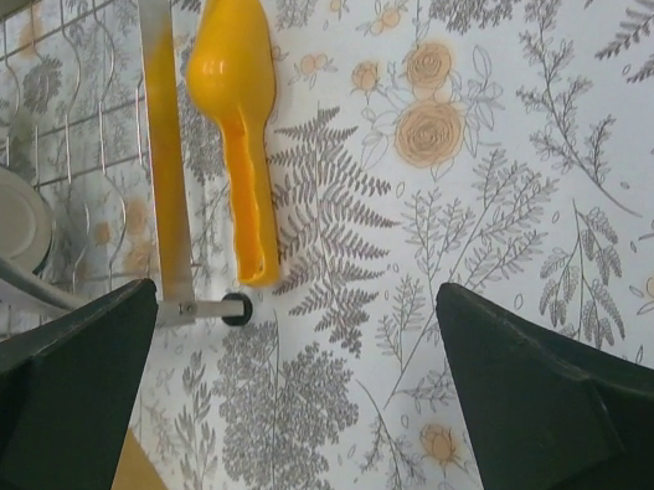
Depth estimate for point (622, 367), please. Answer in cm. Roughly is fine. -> approx. 9 cm
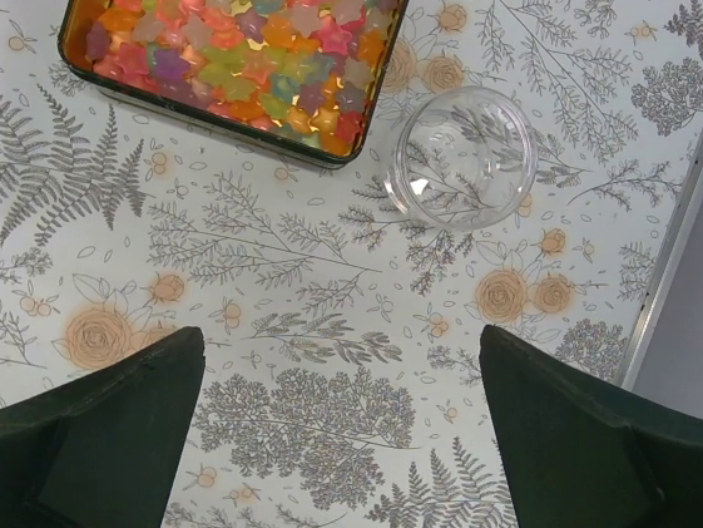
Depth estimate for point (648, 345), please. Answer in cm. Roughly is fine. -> approx. 39 cm
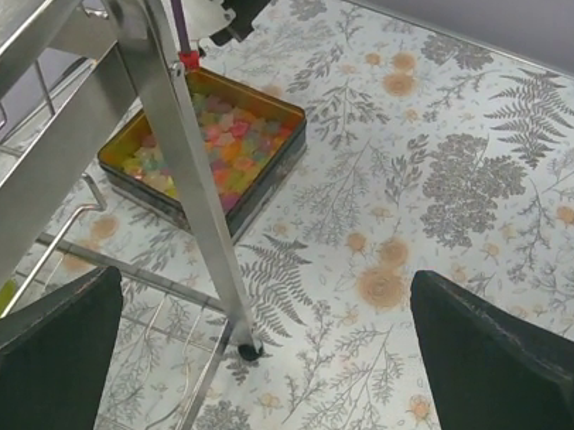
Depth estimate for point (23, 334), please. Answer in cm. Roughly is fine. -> approx. 9 cm
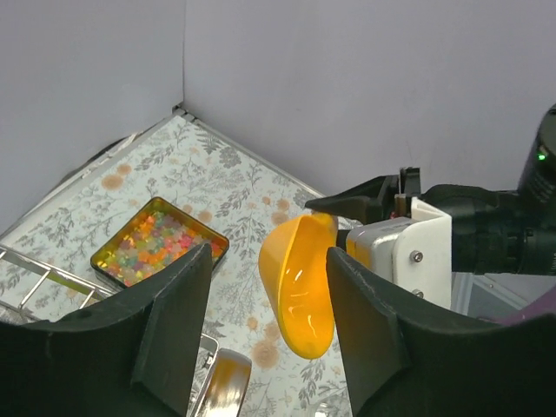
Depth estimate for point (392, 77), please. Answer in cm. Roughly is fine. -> approx. 60 cm
